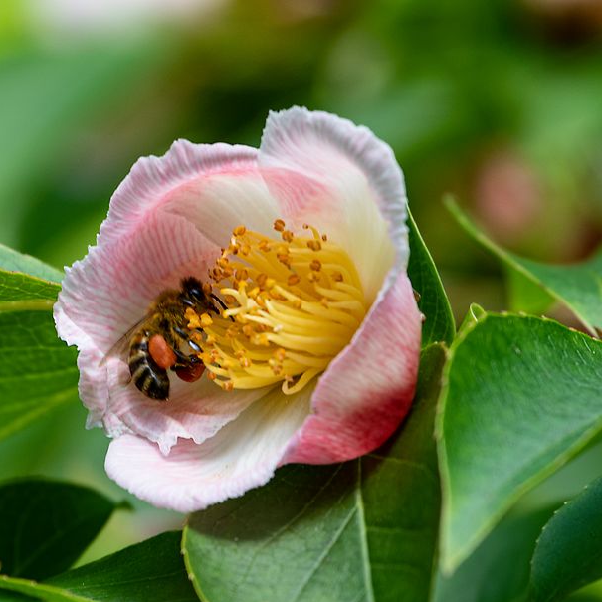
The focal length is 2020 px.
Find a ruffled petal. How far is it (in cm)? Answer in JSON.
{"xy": [138, 279], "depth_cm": 23.0}
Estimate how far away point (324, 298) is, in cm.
22.7
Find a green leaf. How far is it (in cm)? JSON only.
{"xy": [336, 582], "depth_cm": 19.1}
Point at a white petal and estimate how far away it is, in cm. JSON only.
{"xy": [212, 458], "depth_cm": 22.0}
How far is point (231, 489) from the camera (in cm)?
20.5
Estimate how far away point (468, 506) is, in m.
0.18
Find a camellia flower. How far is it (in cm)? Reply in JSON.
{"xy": [258, 313], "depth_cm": 23.1}
